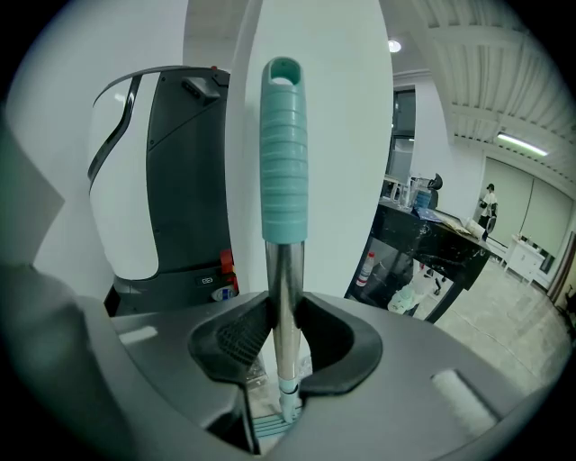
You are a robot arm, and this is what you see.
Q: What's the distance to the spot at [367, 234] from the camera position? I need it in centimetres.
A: Estimated at 21.5 centimeters.
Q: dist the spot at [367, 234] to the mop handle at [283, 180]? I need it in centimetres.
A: Just about 20.9 centimeters.
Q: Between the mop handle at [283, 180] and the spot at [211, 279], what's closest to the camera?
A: Looks like the mop handle at [283, 180].
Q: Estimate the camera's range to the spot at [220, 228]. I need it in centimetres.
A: 51.1 centimeters.
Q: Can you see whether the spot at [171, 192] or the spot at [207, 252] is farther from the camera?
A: That would be the spot at [207, 252].
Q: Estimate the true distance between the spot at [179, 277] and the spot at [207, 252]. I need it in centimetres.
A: Looks like 16.7 centimeters.
